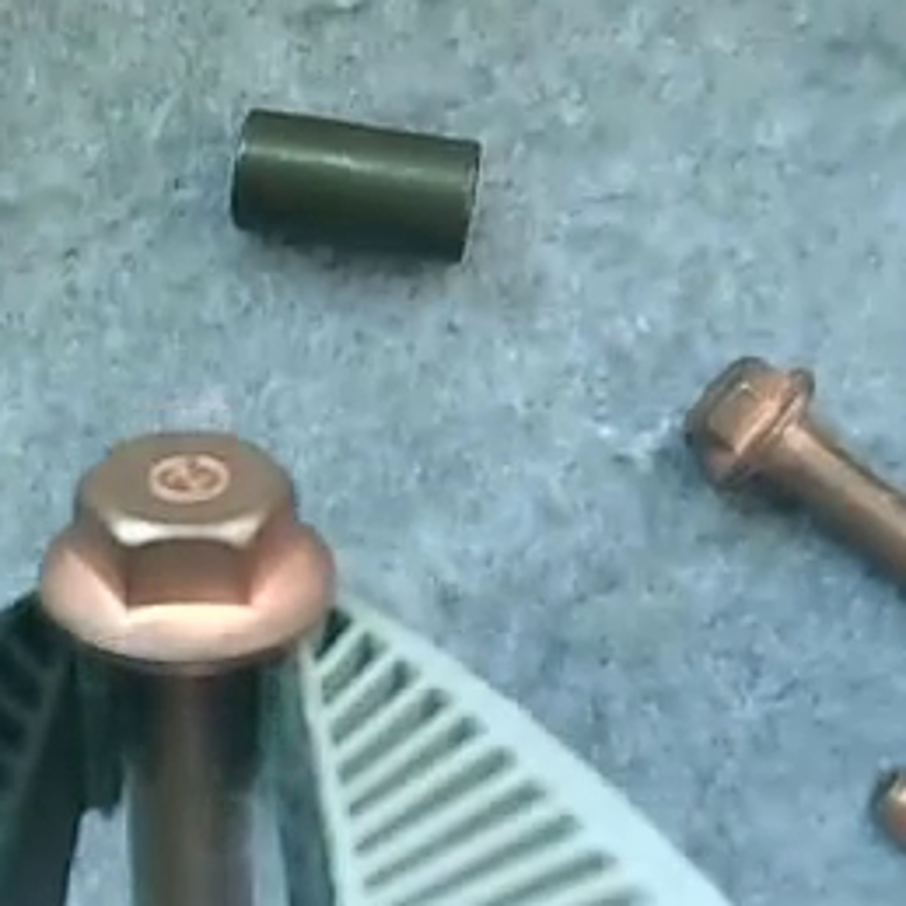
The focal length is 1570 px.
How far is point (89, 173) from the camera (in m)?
0.246
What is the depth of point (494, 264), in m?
0.237
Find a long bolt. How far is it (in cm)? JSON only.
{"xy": [187, 571], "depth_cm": 11.3}
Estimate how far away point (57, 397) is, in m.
0.241
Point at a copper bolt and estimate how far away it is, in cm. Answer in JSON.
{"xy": [753, 432], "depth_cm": 21.4}
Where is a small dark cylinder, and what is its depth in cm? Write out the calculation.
Pixel: (313, 180)
Edges: (236, 169), (475, 203)
Apparent size = √((475 − 236)² + (203 − 169)²) = 241 px
Real size ≈ 3.4 cm
Depth = focal length × real size / apparent size = 1570 × 3.4 / 241 = 22.1 cm
